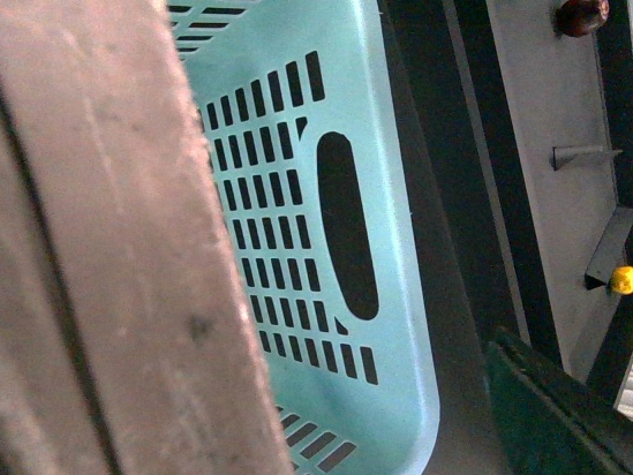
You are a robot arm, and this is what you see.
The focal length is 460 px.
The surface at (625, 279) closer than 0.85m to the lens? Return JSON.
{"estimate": false}
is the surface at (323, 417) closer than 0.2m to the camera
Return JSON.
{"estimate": false}
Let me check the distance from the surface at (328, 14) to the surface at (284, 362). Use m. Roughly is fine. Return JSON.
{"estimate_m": 0.23}
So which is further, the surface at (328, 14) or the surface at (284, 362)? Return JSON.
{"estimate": "surface at (284, 362)"}
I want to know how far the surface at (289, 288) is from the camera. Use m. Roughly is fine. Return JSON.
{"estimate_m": 0.31}
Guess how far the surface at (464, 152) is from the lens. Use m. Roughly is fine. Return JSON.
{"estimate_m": 0.57}
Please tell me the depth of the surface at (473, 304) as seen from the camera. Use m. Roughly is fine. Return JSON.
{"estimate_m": 0.66}
